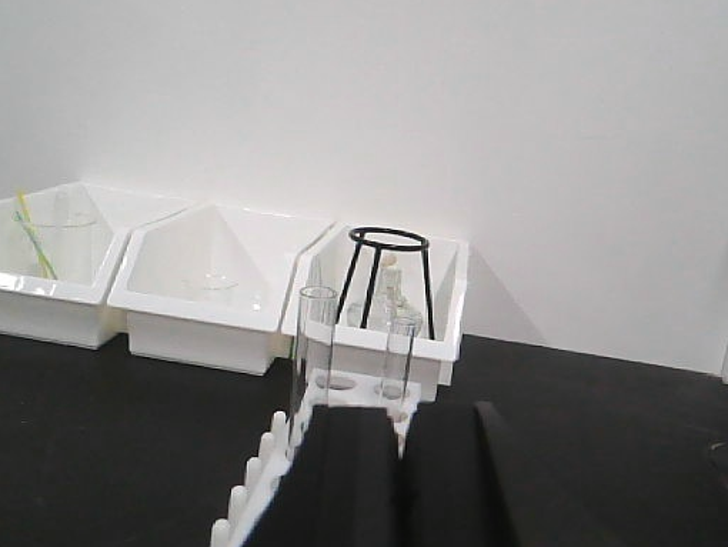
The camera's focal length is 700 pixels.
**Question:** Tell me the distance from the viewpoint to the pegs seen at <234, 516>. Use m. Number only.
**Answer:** 0.389

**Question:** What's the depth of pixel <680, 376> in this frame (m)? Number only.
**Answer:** 0.780

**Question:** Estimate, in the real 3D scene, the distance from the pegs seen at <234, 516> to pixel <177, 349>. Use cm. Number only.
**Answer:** 29.4

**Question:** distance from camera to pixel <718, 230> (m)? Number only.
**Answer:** 0.765

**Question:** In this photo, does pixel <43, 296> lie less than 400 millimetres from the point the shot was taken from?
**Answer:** no

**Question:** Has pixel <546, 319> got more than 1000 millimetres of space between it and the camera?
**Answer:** no

